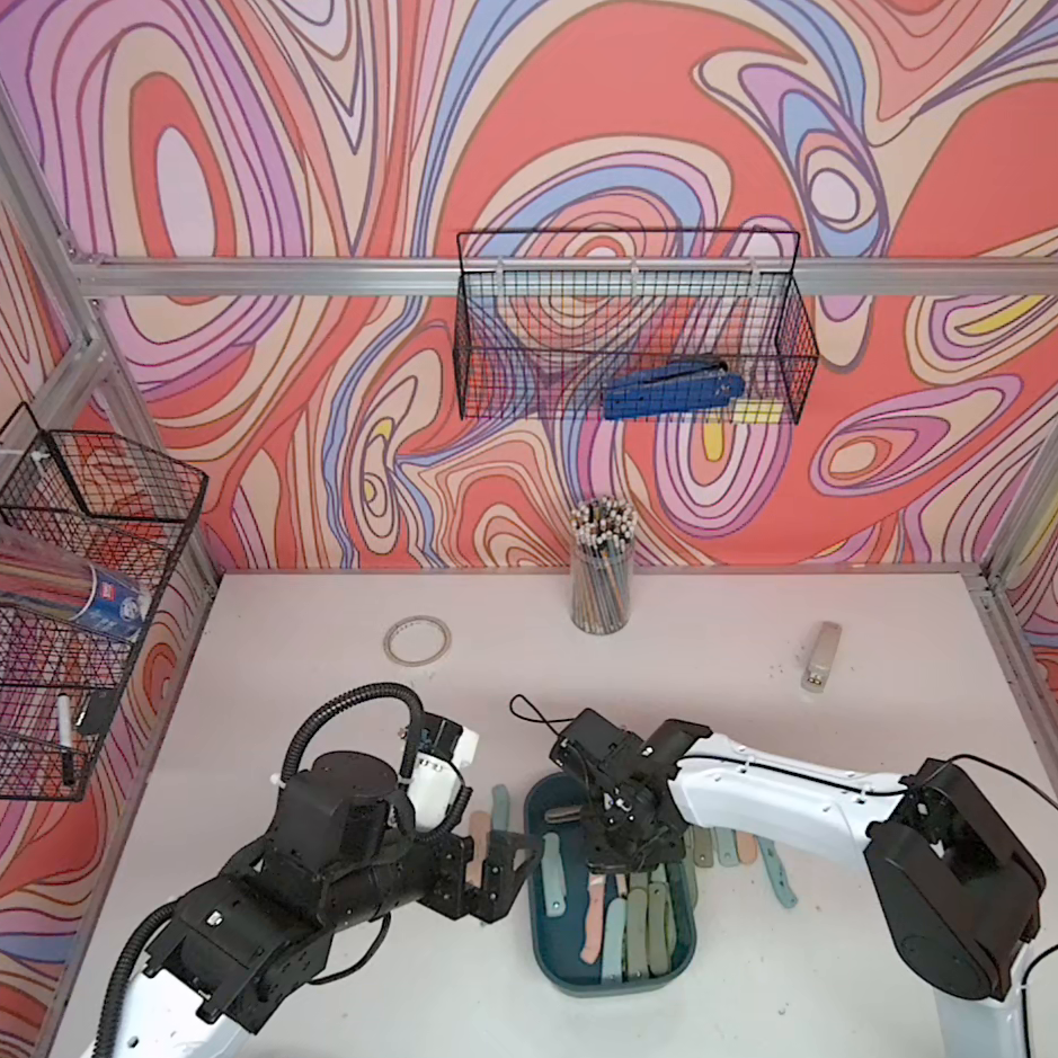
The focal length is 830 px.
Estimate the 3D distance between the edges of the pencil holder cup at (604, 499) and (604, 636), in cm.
19.7
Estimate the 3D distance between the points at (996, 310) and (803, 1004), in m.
0.818
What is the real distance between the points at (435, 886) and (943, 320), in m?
0.873
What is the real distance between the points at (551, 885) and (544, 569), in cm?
51.8
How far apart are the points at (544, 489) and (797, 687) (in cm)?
44.2
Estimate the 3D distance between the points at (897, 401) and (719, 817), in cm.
69.4
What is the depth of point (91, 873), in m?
0.973
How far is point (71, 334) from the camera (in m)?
0.930
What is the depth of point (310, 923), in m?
0.525
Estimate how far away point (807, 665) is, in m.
1.098
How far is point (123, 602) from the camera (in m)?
0.777
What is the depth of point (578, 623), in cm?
115.9
